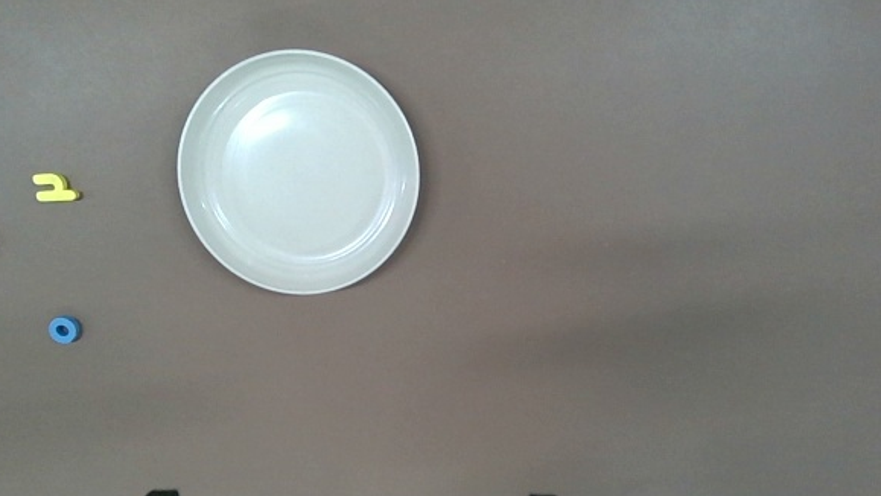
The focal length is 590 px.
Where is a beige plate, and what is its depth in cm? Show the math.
Pixel: (298, 171)
Opposite edges: (298, 50), (298, 294)
Span in the image = 294 - 50 = 244 px
True span ~ 19.9 cm
Depth = focal length * true span / span in the image = 590 * 19.9 / 244 = 48.1 cm
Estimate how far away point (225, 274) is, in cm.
53.1
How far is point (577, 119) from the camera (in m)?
0.499
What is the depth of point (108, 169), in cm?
50.4
